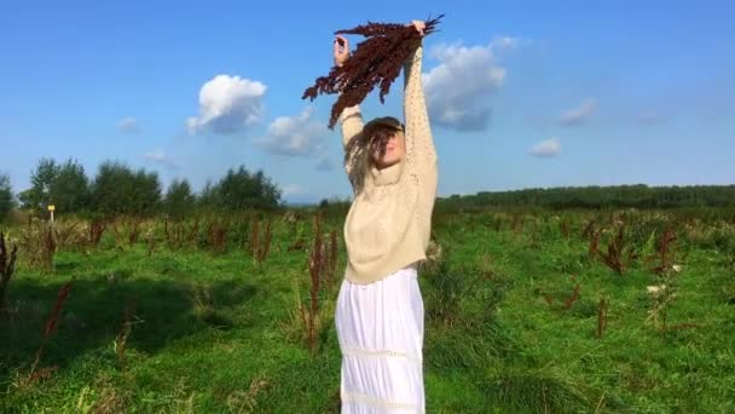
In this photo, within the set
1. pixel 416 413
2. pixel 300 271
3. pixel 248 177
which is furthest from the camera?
pixel 248 177

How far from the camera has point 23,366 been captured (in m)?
4.52

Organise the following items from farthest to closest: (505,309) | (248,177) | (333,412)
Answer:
(248,177) → (505,309) → (333,412)

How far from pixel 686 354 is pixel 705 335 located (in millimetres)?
592

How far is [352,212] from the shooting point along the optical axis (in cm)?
312

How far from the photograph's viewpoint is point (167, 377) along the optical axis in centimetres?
493

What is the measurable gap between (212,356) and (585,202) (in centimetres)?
2482

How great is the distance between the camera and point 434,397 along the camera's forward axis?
4582mm

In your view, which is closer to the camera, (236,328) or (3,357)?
(3,357)

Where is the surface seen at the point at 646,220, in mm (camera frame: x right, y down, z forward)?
(4819, 240, 12461)

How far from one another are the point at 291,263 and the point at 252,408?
194 inches

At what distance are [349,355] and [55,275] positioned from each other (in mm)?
6426

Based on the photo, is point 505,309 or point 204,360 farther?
point 505,309

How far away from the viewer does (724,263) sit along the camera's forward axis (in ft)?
30.2

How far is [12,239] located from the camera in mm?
10555

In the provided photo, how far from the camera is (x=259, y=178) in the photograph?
30.9m

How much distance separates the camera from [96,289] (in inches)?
286

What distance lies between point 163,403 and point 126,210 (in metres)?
20.3

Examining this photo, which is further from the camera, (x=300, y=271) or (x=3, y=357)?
(x=300, y=271)

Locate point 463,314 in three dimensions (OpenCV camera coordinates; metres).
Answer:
(0.76, 0.85, 5.69)

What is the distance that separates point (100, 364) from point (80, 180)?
2409cm

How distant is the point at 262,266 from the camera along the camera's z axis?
9078mm

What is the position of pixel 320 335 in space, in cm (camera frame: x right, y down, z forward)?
(-37, 103, 576)
